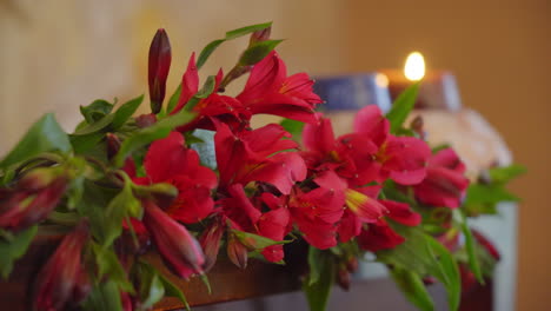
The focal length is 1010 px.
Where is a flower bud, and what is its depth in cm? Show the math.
Position in the image: (159, 68)
Opposite edges: (155, 113), (161, 28)
Size in pixels = √((161 − 155)² + (113 − 28)²) = 85 px
Actual size ≈ 4.2 cm
Depth = focal length × actual size / size in pixels = 1010 × 4.2 / 85 = 49.9 cm
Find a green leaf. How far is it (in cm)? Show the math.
Position in the image: (163, 125)
Opposite edges: (114, 161), (214, 84)
Size in pixels = √((214 − 114)² + (161 − 84)²) = 126 px
Actual size ≈ 5.4 cm
Depth = focal length × actual size / size in pixels = 1010 × 5.4 / 126 = 43.3 cm
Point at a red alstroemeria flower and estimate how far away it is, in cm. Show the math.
Position in the image: (180, 177)
Opposite edges: (157, 140), (205, 216)
Size in pixels = √((205 − 157)² + (216 − 140)²) = 90 px
Actual size ≈ 4.0 cm
Depth = focal length × actual size / size in pixels = 1010 × 4.0 / 90 = 44.9 cm
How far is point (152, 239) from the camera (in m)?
0.441
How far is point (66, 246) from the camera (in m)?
0.424
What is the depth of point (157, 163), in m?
0.445
